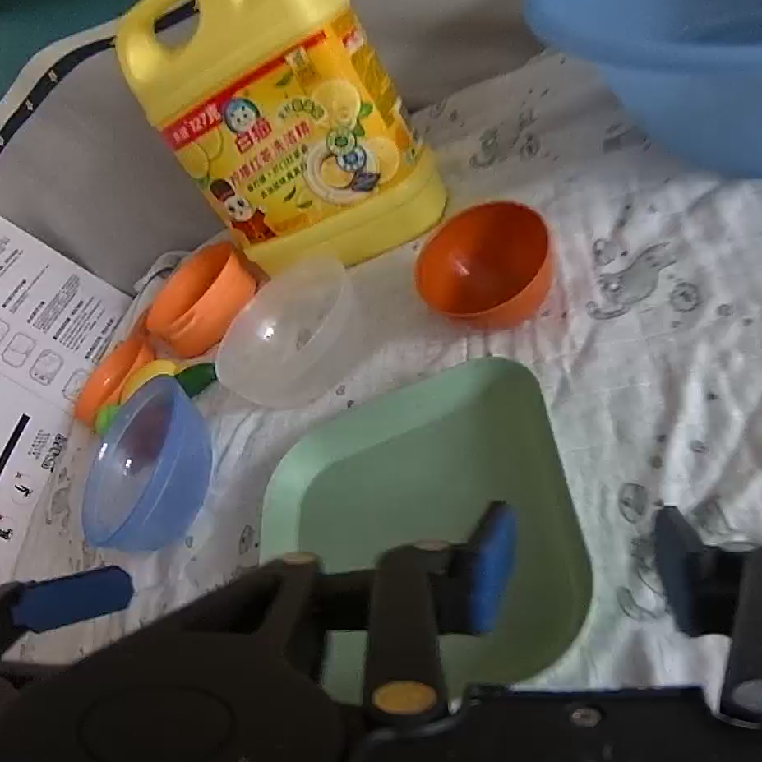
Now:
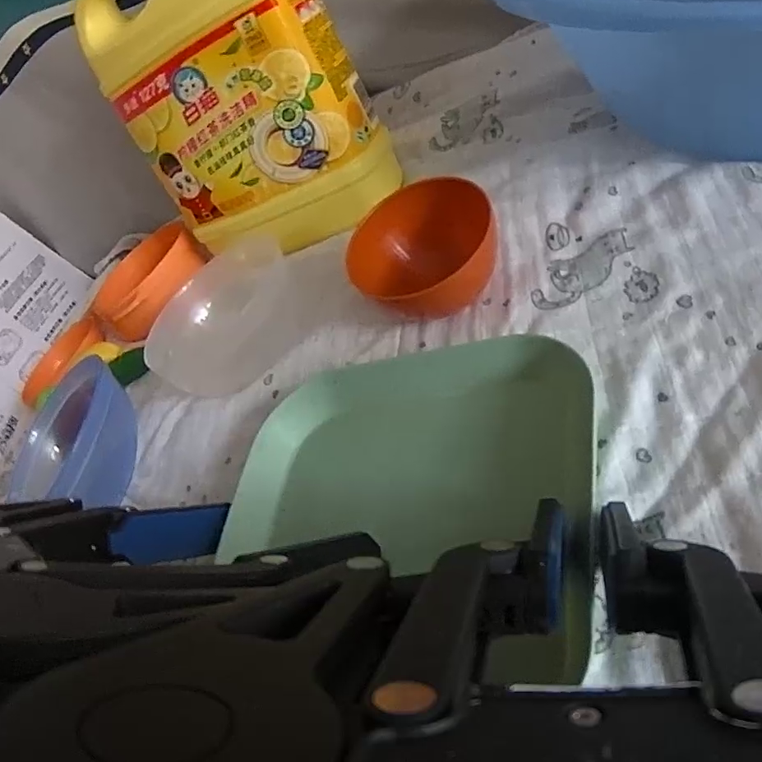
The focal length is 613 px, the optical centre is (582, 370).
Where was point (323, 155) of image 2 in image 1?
[375, 178]
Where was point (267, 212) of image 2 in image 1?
[322, 232]
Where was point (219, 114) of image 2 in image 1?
[272, 142]
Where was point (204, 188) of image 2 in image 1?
[257, 211]
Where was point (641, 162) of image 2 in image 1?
[676, 180]
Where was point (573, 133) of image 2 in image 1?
[608, 151]
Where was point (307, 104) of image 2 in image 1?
[358, 132]
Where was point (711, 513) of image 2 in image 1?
[760, 492]
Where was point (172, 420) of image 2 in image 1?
[245, 432]
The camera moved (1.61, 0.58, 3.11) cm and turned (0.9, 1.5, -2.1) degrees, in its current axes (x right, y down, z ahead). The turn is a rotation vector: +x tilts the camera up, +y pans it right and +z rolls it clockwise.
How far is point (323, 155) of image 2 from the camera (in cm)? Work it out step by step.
In image 1: (375, 178)
Lens distortion: too large to triangulate
Depth by eye: about 29.9 cm
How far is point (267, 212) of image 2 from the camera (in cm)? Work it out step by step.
In image 1: (322, 232)
Lens distortion: too large to triangulate
Depth by eye: about 31.7 cm
